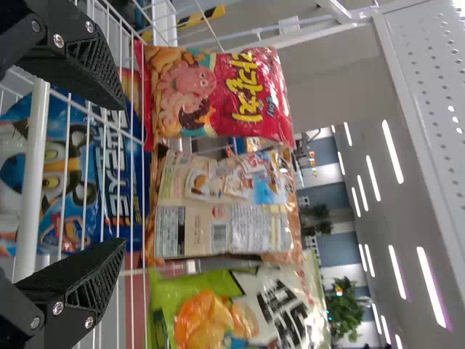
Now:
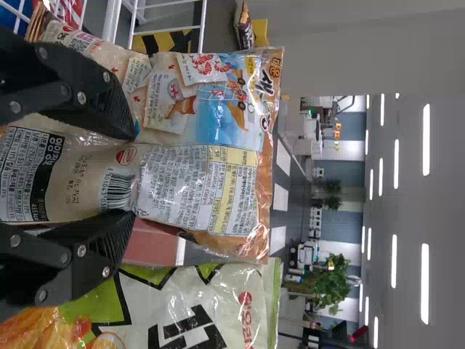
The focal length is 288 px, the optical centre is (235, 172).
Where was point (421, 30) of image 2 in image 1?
[359, 73]
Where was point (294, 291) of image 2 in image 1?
hidden
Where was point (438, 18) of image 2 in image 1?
[368, 63]
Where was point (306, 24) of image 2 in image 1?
hidden
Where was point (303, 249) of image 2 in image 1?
hidden
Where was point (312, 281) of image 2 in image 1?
hidden
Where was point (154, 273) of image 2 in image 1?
[250, 269]
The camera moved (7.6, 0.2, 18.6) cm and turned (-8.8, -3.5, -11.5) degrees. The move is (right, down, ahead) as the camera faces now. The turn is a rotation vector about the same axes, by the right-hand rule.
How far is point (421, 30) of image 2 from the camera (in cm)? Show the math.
Same point in image 1: (359, 73)
Lens distortion: small
Without the rotation = (359, 73) rotated by (8.8, 3.5, 11.5) degrees = (413, 49)
Parallax in y = 49 - 30 = 19 px
Pixels from centre = 49 - 172 = -123 px
Depth = (focal length × move down - pixels from centre × move ahead) / parallax = (288 × 0.2 - (-123) × 18.6) / 19 = (57.6 - (-2287.8)) / 19 = 2345.4 / 19 = 123.4 cm
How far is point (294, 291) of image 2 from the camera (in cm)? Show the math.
Same point in image 1: hidden, so can't triangulate
Depth ≈ 701.1 cm
